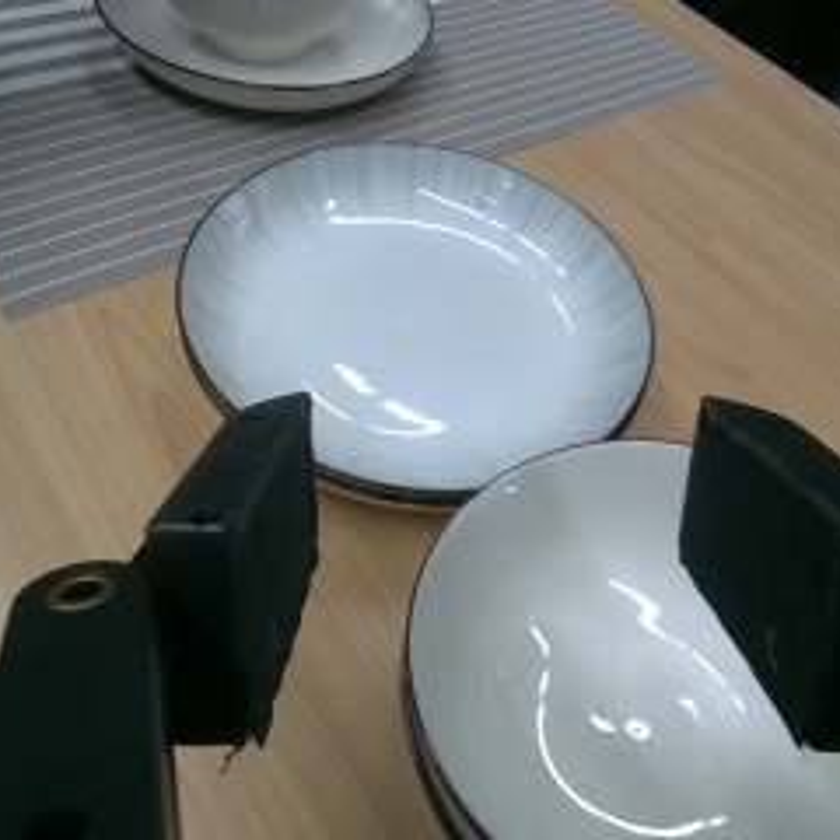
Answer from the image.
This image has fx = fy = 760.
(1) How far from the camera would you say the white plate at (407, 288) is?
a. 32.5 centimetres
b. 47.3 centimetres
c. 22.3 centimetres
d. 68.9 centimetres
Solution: a. 32.5 centimetres
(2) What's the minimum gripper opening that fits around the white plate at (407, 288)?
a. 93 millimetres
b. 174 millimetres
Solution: b. 174 millimetres
